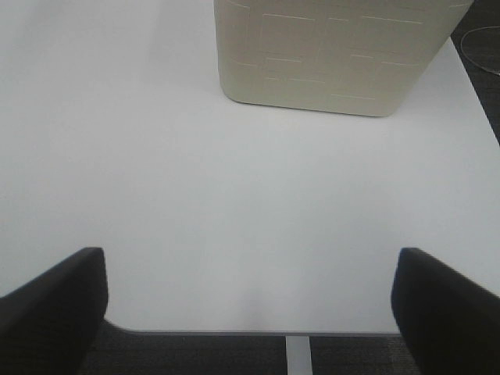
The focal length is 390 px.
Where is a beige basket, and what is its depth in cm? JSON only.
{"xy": [346, 56], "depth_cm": 35.2}
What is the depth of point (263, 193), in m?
0.361
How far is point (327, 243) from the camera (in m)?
0.332
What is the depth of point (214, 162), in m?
0.380
